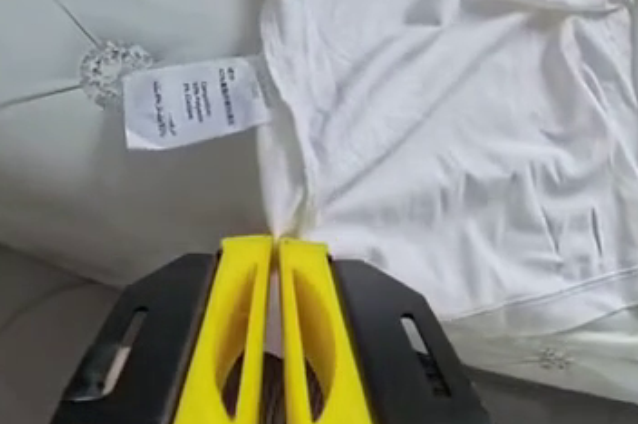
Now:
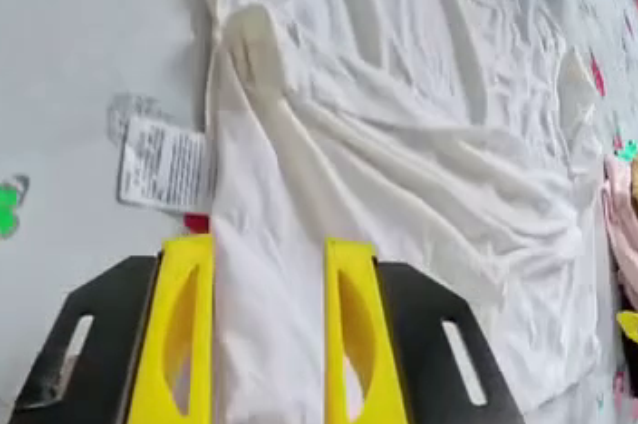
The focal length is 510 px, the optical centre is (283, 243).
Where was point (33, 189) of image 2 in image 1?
out of view
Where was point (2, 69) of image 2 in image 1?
out of view
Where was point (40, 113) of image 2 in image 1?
out of view
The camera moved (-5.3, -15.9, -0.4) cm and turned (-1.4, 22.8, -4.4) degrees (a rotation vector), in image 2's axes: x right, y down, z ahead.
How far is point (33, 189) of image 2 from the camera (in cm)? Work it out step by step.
Same point in image 1: out of view, so can't triangulate
Depth ≈ 17.1 cm
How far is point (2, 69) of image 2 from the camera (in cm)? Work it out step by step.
Same point in image 1: out of view, so can't triangulate
Depth ≈ 16.6 cm
